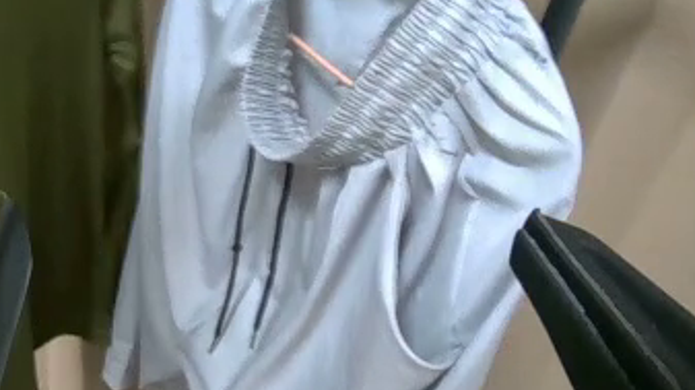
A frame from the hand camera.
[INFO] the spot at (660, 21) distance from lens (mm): 742
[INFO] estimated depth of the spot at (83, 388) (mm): 993
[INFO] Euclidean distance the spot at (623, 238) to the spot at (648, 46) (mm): 230
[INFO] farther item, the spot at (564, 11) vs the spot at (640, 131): spot at (640, 131)
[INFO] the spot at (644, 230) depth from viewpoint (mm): 870
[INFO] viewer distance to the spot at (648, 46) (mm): 757
